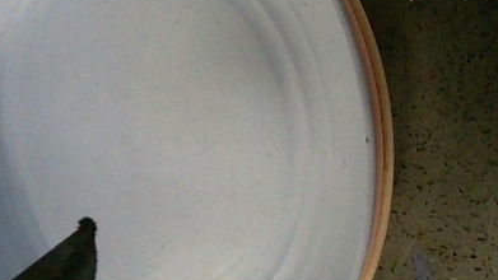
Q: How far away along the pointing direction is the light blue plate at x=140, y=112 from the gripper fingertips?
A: 0.101 meters or so.
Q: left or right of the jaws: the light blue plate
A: Pretty sure it's left.
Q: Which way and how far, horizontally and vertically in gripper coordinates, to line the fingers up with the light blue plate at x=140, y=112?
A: Shift 0.053 meters to the left and 0.025 meters down.
